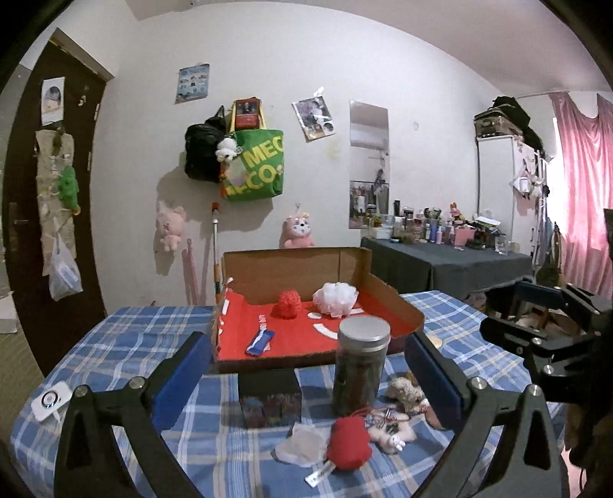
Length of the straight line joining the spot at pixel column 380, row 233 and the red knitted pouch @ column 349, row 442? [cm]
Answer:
approximately 138.5 cm
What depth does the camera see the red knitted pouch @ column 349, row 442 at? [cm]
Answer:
approximately 19.0 cm
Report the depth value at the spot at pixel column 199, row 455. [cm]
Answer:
approximately 17.6 cm
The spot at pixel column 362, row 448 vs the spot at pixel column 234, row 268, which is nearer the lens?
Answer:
the spot at pixel column 362, row 448
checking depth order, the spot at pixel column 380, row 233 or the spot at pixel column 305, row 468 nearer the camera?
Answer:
the spot at pixel column 305, row 468
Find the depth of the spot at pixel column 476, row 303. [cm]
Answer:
approximately 124.4 cm
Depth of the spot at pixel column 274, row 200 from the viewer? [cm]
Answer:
approximately 134.6 cm
